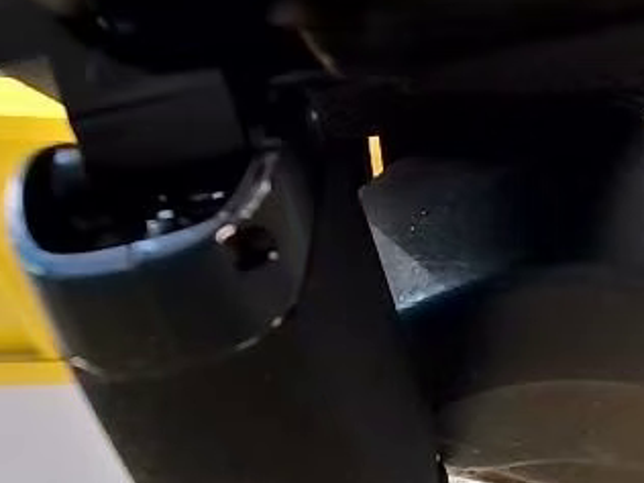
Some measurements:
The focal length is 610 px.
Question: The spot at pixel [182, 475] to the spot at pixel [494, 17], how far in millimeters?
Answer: 58 mm

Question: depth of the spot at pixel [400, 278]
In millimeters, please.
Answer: 84 mm

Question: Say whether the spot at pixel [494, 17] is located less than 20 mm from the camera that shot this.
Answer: no

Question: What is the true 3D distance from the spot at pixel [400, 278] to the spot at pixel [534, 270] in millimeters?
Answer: 19 mm

